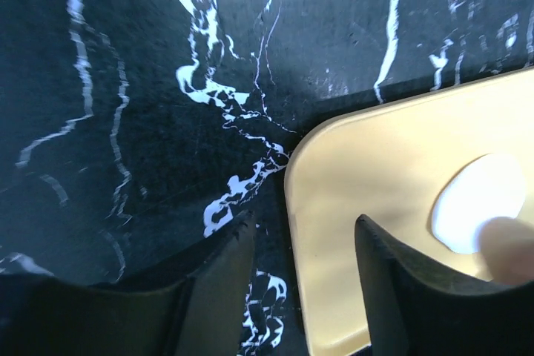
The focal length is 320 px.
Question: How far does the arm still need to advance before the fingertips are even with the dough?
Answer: The dough is 7.6 centimeters ahead.

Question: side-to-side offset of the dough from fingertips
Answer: It comes to 14.6 centimeters to the right.

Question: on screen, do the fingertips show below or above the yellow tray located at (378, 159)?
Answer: The fingertips appear below the yellow tray located at (378, 159) in the image.

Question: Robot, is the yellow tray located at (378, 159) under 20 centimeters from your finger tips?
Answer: yes

